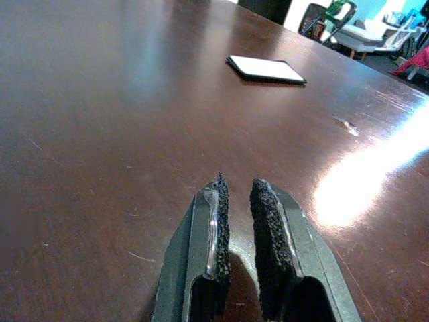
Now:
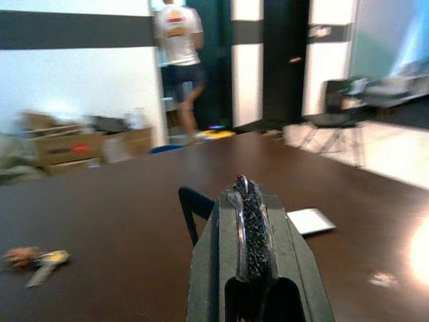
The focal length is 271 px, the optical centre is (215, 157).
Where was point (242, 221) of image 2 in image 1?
on the gripper
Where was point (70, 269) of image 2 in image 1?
out of view
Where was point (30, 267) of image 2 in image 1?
out of view
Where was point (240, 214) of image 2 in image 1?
on the gripper
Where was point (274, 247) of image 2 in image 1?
on the gripper
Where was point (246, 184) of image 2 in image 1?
on the gripper
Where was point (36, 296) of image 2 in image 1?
out of view
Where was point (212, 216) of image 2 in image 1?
on the gripper
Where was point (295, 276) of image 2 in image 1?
on the gripper
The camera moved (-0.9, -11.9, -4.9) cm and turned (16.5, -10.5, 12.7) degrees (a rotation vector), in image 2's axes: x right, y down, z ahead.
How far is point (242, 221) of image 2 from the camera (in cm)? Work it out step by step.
In image 1: it moves with the camera, so can't triangulate
Depth ≈ 8.2 cm
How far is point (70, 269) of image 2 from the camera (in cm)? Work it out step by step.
In image 1: out of view, so can't triangulate
Depth ≈ 31.3 cm
